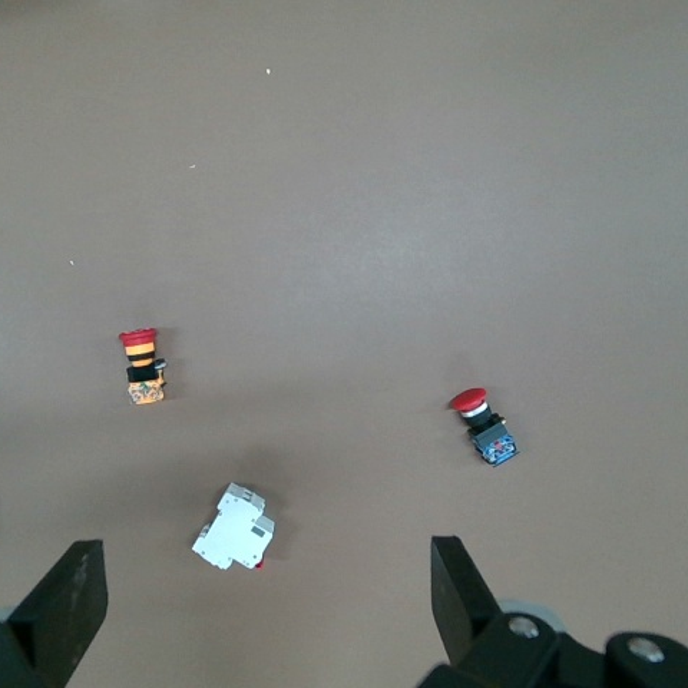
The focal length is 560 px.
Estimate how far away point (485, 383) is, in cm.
60.2
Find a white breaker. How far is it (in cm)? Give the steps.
Position in the image: (232, 525)
Edge pixels: (219, 566), (260, 497)
Apparent span = sqrt((260 - 219)^2 + (566 - 497)^2) = 80 px
Physical span ≈ 8.3 cm
Distance from the camera = focal length * physical span / apparent span = 560 * 8.3 / 80 = 58.1 cm
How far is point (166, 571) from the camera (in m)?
0.621
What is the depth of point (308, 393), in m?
0.606
